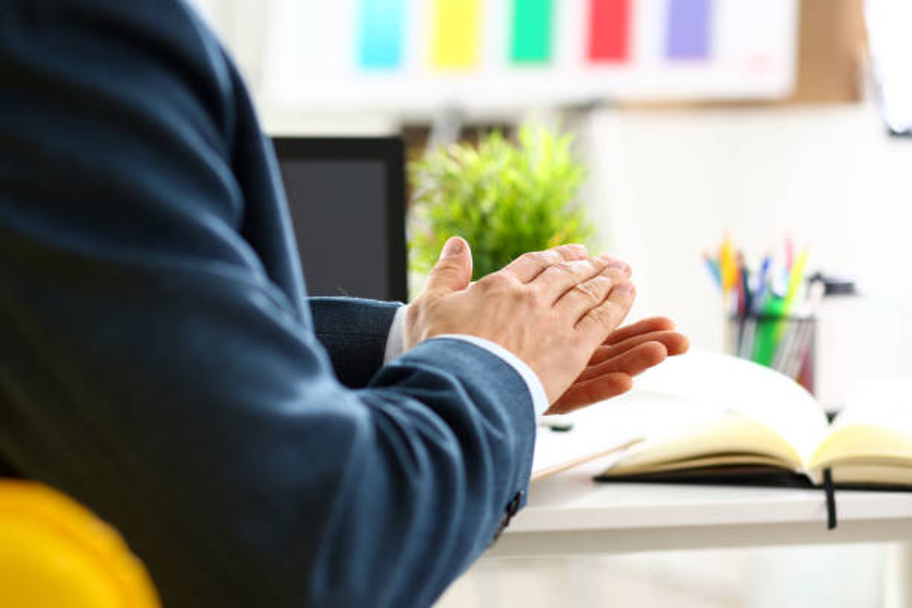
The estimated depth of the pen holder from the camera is 1.42m.
